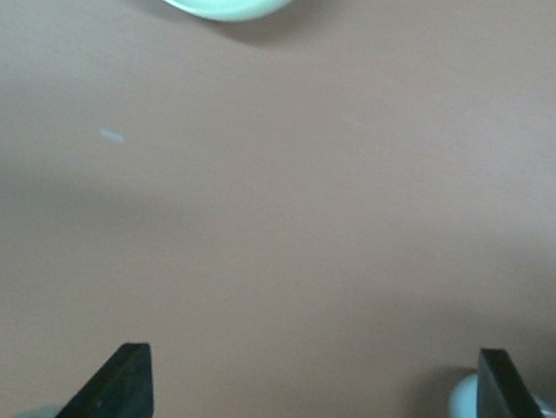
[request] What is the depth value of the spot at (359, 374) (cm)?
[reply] 46.3 centimetres
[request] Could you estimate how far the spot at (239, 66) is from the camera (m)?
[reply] 0.427 metres
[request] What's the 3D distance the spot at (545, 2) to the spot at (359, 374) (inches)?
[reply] 13.3 inches
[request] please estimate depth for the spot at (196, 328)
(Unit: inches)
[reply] 18.1 inches
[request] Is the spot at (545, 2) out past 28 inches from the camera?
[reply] No
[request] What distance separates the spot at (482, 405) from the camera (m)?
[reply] 0.144 metres
